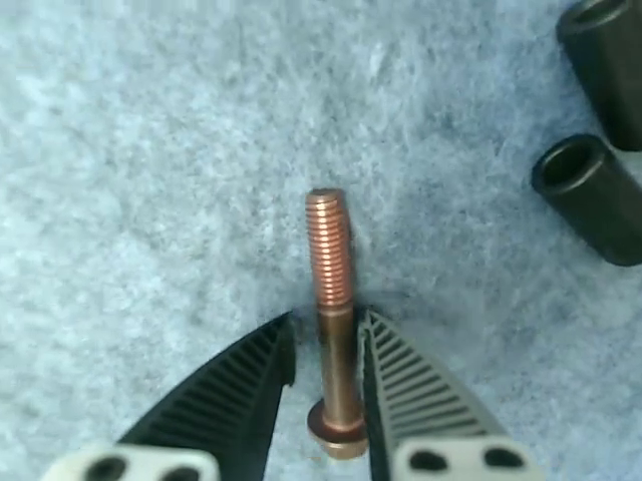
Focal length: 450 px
Prompt: Could you estimate how far point x=43, y=338 is from the camera?
Response: 11.9 centimetres.

Prompt: how far away is point x=387, y=311 from point x=367, y=59
Response: 6.7 centimetres.

Prompt: Tell me the distance from the viewpoint to point x=595, y=180.
Response: 10.2 centimetres.

Prompt: What distance is point x=367, y=59 from the camera at?
Response: 9.8 centimetres.

Prompt: Between point x=595, y=180 and point x=522, y=267, how far is it?
Response: 3.3 centimetres.

Prompt: Please tell me the depth of point x=486, y=19 as seen from the camera.
Response: 9.8 centimetres.

Prompt: Along the viewing direction, how far away is point x=144, y=283?
Response: 11.5 centimetres.

Prompt: Point x=522, y=267 is how far from the camera?
Response: 12.7 centimetres.

